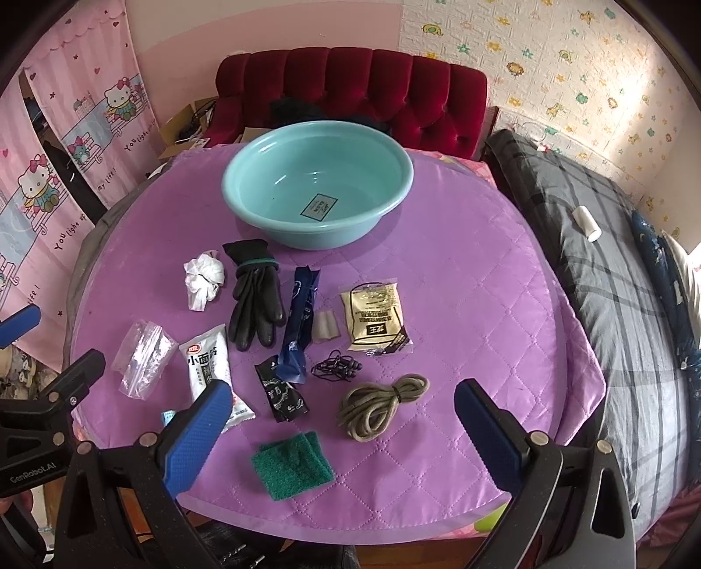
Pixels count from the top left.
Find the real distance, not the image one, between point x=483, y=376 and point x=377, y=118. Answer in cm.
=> 113.6 cm
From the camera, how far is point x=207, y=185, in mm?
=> 454 mm
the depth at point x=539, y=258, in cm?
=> 37.6 cm
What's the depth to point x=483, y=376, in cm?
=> 29.5 cm
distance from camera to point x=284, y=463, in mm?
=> 252 mm
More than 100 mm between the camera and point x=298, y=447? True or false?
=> true
